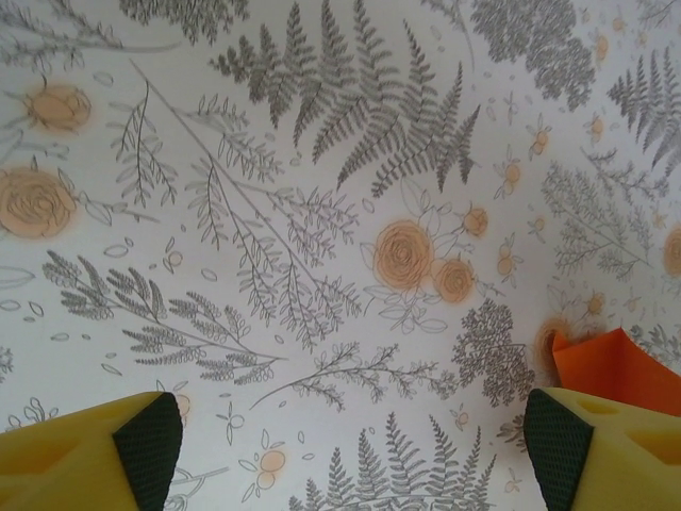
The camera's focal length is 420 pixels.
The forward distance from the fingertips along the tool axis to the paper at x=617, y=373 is 17.1 cm.
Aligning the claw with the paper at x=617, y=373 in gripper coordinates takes 20.3 cm to the right and 14.2 cm down.
